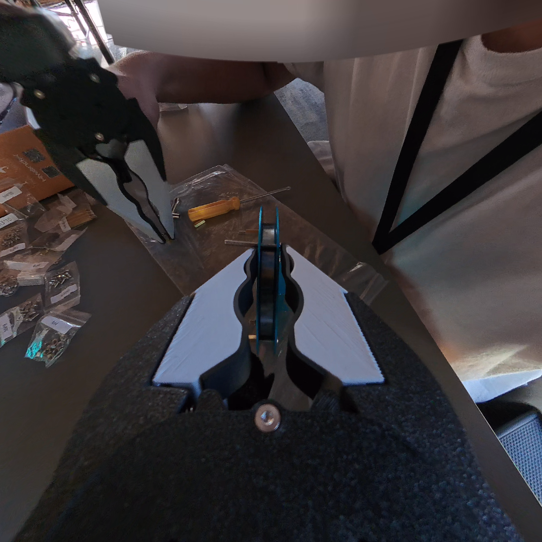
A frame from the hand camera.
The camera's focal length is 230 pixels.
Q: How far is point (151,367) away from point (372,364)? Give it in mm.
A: Between point (151,367) and point (372,364), the distance is 65mm.
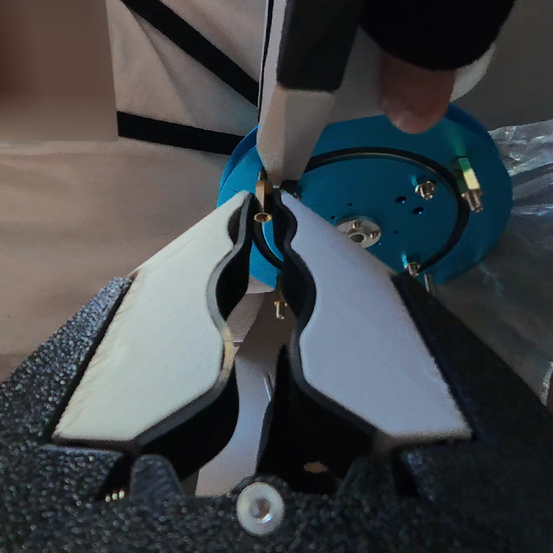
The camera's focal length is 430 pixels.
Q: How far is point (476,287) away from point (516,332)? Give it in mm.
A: Between point (476,287) and point (516,332), the distance is 28mm.
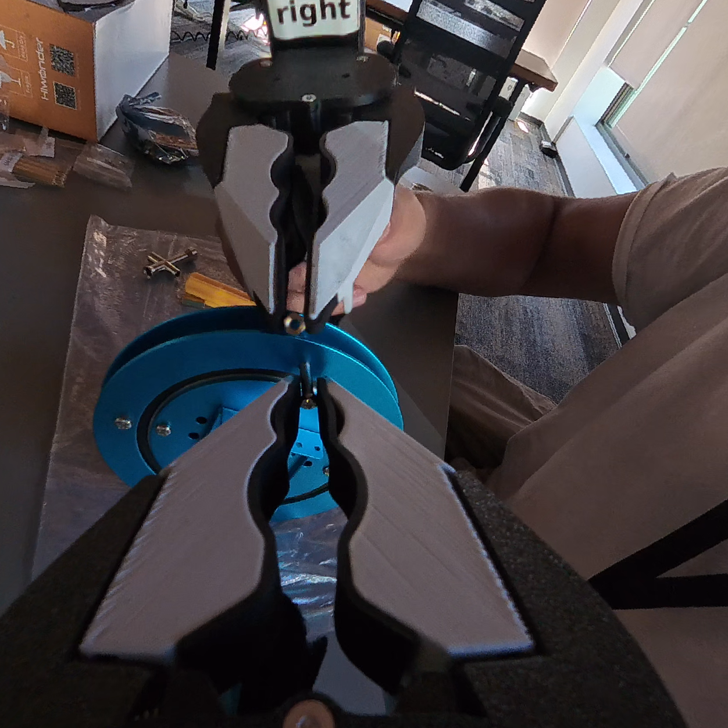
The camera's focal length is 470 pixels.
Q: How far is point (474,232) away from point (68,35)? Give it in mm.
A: Between point (474,232) and point (68,35), the distance is 349mm.
